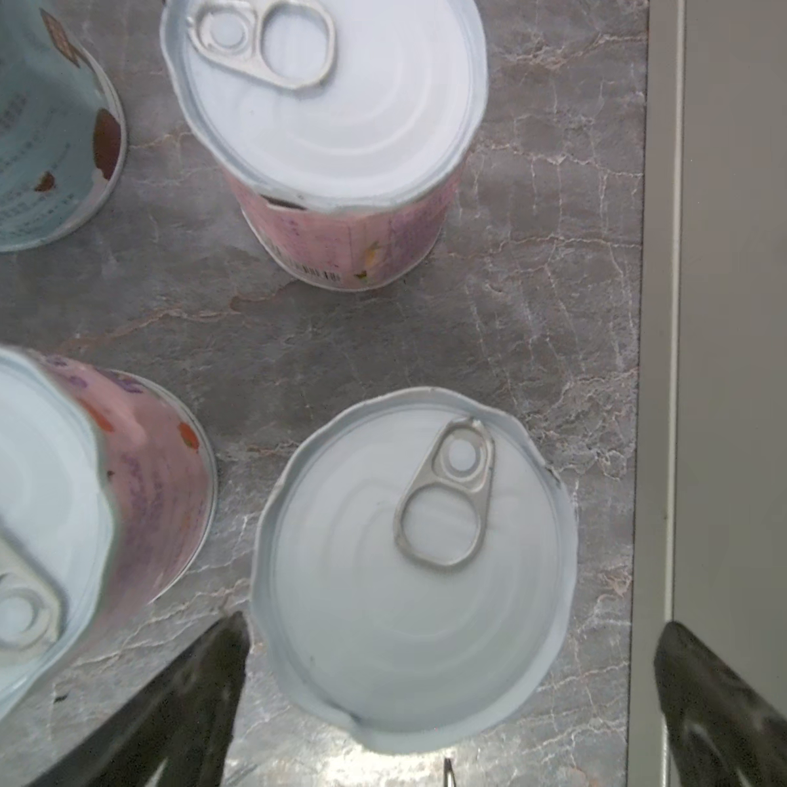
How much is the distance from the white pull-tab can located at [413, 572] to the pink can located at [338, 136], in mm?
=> 97 mm
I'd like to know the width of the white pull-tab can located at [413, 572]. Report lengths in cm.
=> 7.4 cm
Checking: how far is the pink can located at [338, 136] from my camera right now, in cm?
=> 10.4 cm
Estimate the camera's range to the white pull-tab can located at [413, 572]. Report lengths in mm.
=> 100 mm
